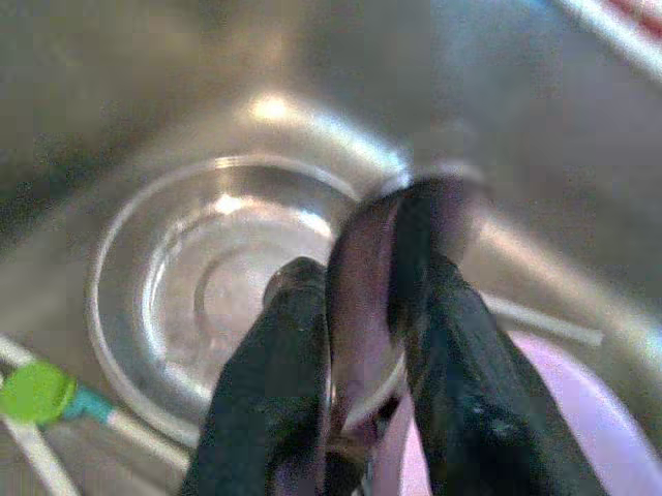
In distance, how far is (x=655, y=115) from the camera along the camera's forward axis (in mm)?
193

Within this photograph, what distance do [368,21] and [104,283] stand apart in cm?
19.1

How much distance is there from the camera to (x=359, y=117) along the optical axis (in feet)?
0.841

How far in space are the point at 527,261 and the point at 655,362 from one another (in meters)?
0.097

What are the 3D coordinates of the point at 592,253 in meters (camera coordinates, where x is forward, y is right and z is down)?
(0.250, 0.158, 0.007)

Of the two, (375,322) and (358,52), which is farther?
(358,52)

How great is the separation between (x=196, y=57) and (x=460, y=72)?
139mm

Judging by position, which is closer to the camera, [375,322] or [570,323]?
[375,322]

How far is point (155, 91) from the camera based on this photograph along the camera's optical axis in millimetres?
206

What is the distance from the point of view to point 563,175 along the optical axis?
230 millimetres

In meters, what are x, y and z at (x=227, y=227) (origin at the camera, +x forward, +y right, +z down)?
(0.240, -0.060, -0.008)

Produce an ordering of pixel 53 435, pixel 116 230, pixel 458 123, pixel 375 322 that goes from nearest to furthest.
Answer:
pixel 375 322 < pixel 53 435 < pixel 116 230 < pixel 458 123

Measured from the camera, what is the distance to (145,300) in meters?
0.211

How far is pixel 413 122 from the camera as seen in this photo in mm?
251

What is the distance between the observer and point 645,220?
224mm

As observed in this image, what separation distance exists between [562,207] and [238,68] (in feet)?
0.661

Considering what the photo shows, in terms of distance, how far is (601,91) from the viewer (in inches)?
7.76
